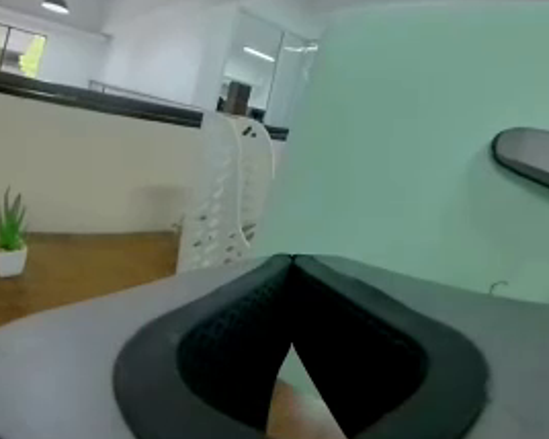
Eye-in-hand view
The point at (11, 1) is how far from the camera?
3.692 meters

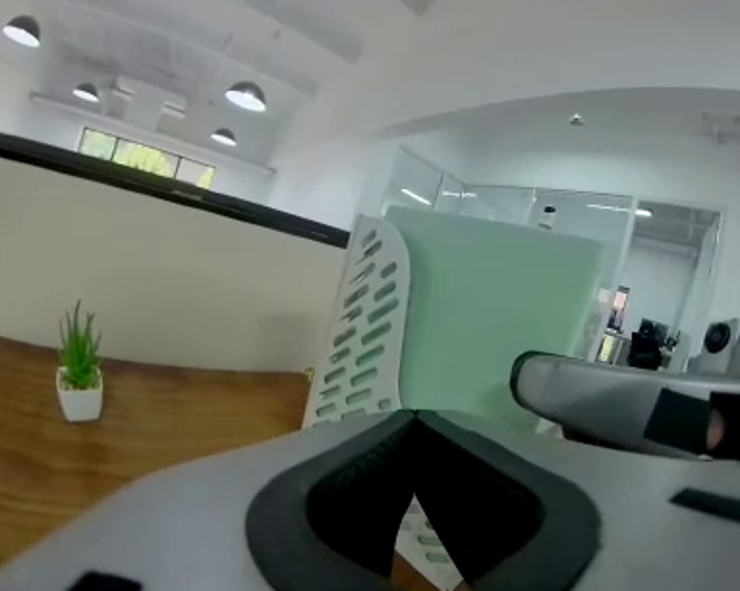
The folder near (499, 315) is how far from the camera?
0.213 meters

